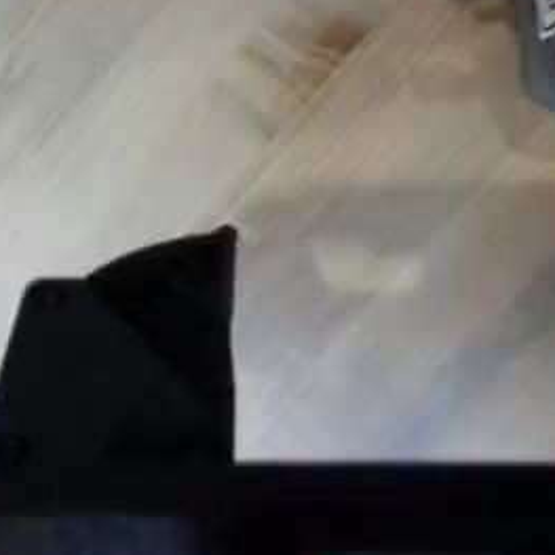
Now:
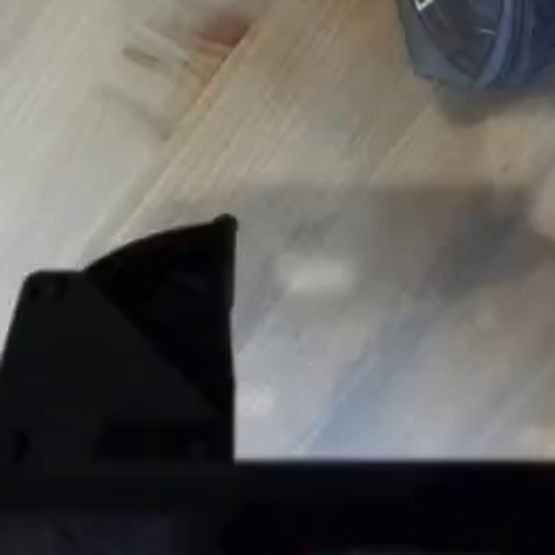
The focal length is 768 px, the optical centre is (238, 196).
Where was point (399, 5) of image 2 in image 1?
[519, 30]
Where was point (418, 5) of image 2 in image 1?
[542, 34]
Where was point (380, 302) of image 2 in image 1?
[471, 321]
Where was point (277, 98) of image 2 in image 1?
[386, 107]
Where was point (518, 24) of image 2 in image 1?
out of view
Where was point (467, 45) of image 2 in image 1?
out of view
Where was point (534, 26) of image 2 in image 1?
out of view
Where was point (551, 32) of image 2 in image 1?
out of view
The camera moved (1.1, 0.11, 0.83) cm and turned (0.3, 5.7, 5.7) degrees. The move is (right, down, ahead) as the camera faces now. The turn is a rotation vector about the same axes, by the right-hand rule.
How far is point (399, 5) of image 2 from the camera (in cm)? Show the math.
Same point in image 1: (519, 30)
Lens distortion: small
Without the rotation = (519, 30) rotated by (-0.3, -5.7, -5.7) degrees = (418, 16)
Disparity in x = 418 - 399 = 19 px
Pixels from centre = 418 - 238 = 180 px
Depth = (focal length * move right - pixels from centre * move ahead) / disparity = (768 * 1.1 - 180 * 0.83) / 19 = (844.8 - 149.4) / 19 = 695.4 / 19 = 36.6 cm
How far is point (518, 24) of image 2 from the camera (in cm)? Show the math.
Same point in image 1: out of view, so can't triangulate
Estimated depth ~ 29.9 cm
